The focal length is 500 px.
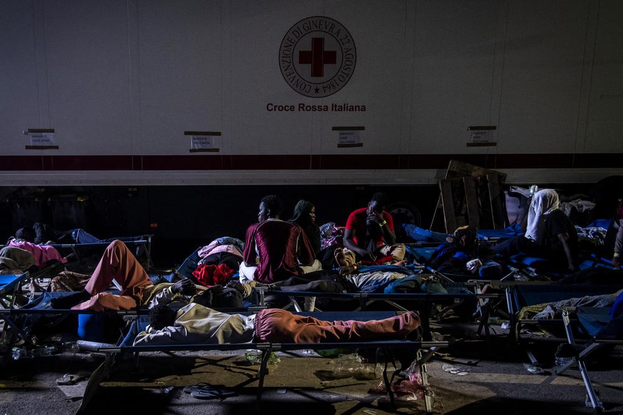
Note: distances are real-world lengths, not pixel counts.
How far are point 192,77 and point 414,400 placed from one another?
497cm

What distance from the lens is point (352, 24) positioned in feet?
21.7

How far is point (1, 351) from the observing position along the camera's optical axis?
402 cm

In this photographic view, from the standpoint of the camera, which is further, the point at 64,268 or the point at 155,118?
the point at 155,118

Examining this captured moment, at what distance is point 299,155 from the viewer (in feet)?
22.4

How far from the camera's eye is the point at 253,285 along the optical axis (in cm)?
442

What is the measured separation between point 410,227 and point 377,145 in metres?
1.21

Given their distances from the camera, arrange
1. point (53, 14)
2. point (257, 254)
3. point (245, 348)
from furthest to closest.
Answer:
point (53, 14), point (257, 254), point (245, 348)

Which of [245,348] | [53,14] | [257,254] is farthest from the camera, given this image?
[53,14]

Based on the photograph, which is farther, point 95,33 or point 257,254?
point 95,33

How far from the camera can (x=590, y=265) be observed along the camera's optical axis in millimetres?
5652

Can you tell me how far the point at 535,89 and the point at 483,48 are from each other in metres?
0.95

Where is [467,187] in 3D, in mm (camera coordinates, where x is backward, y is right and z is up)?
(-6973, 2170, 282)

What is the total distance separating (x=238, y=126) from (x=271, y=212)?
7.87 ft

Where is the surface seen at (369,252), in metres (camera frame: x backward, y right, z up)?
(-5.57, 0.65, -0.49)

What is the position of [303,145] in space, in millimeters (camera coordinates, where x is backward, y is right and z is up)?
(-6828, -115, 844)

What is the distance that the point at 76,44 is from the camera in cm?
655

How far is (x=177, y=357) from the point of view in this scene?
4203mm

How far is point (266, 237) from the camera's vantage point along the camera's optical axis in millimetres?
4578

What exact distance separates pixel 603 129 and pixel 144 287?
6.49 metres

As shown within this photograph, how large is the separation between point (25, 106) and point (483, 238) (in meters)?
6.23

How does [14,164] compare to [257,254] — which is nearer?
[257,254]

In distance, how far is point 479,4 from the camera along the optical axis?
264 inches
